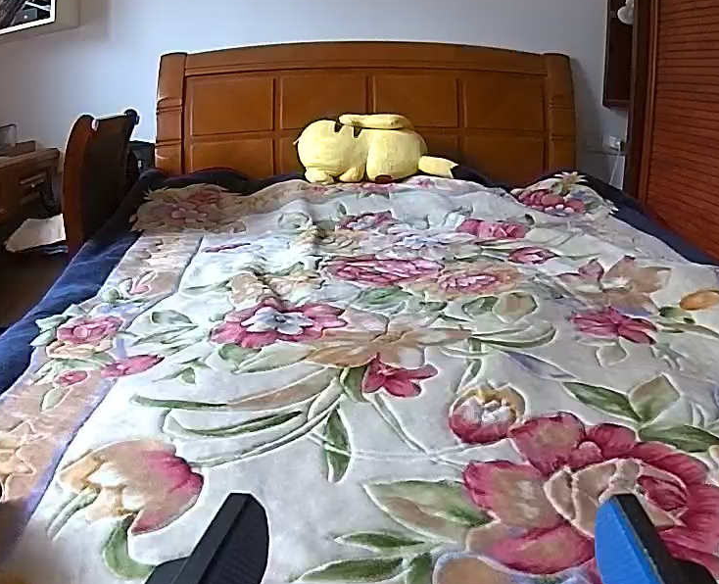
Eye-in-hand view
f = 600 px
Tell me whether the spot at (511, 267) is closer to the camera than the spot at (329, 179). -> Yep.
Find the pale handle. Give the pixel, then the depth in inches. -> No pale handle in view.
What distance is the spot at (711, 287) from the camera at? Give it in inches. -> Approximately 33.4 inches.
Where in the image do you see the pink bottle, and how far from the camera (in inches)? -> Pink bottle not visible.
